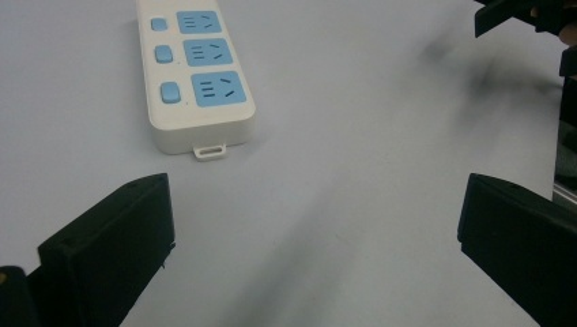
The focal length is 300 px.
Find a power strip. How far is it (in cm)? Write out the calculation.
Position in the image: (199, 97)
Opposite edges: (146, 83), (241, 72)
Apparent span = sqrt((241 - 146)**2 + (83 - 72)**2) = 96 px
True span ~ 6.8 cm
Distance = focal length * true span / apparent span = 300 * 6.8 / 96 = 21.2 cm
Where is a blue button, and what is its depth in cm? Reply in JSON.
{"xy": [169, 87], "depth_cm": 20.3}
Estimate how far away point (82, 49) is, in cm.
25.3
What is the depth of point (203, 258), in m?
0.176
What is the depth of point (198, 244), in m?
0.179
